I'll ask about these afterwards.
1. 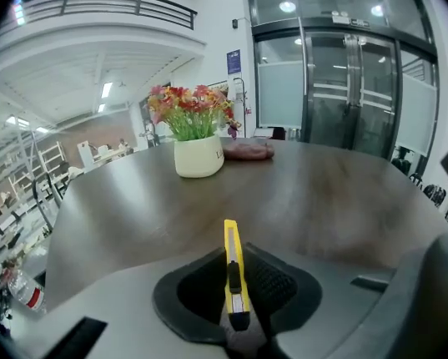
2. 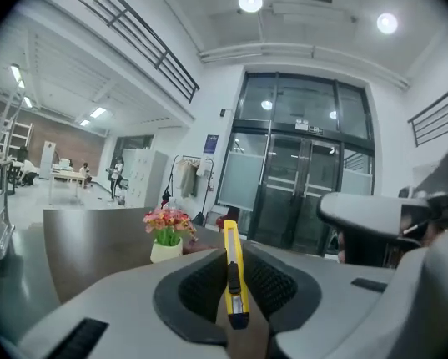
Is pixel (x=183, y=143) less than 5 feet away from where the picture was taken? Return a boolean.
false
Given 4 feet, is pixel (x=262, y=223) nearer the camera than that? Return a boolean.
false
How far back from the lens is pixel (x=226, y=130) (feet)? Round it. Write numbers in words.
nine feet
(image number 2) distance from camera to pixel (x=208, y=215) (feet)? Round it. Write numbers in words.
eight feet
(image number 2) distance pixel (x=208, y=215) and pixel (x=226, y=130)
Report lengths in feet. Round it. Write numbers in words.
six feet
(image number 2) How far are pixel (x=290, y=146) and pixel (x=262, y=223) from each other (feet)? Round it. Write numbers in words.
six feet
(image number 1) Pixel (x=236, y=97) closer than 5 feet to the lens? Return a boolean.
false
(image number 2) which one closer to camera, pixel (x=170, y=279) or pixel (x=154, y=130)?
pixel (x=170, y=279)
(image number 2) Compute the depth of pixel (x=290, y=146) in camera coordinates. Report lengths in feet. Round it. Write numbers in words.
eight feet
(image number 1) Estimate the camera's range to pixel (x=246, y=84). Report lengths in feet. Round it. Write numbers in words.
six feet
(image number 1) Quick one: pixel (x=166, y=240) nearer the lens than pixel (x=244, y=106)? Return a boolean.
true
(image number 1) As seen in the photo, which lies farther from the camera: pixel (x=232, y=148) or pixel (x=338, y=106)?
pixel (x=338, y=106)
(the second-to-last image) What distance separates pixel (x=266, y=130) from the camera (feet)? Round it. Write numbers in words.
seven feet
